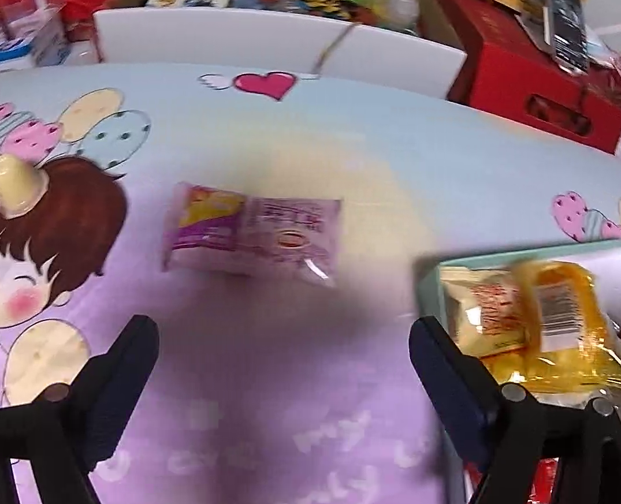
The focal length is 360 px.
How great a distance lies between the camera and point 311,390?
18.6 centimetres

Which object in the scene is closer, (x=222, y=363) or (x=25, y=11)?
(x=222, y=363)

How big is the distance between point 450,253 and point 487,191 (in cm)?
8.2

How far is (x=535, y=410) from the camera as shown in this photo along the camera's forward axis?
0.066 m

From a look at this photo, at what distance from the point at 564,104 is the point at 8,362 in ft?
2.148

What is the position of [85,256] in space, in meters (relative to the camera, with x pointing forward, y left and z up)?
(0.193, 0.142, -0.005)

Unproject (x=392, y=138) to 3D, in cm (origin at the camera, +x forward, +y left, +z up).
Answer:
(28.4, -7.0, 9.5)

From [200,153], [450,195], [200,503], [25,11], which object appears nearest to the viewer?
[200,503]

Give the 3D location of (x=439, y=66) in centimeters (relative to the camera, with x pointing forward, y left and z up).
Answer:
(32.8, -14.4, 19.7)

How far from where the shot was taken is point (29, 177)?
0.197m

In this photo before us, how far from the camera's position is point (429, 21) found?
393 mm

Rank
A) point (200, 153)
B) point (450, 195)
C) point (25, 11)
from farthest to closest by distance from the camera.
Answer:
point (25, 11) > point (450, 195) > point (200, 153)

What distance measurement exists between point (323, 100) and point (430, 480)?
299 millimetres

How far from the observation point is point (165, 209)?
0.218m

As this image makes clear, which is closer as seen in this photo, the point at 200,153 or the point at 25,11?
the point at 200,153

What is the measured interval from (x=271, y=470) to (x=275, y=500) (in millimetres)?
18

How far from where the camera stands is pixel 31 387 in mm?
150

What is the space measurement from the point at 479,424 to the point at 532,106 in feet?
1.547

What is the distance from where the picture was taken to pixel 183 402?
0.170 meters

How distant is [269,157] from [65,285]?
0.167 metres

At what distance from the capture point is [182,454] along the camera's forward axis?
15.8 cm

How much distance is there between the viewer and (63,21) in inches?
13.60

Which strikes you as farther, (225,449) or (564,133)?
(564,133)
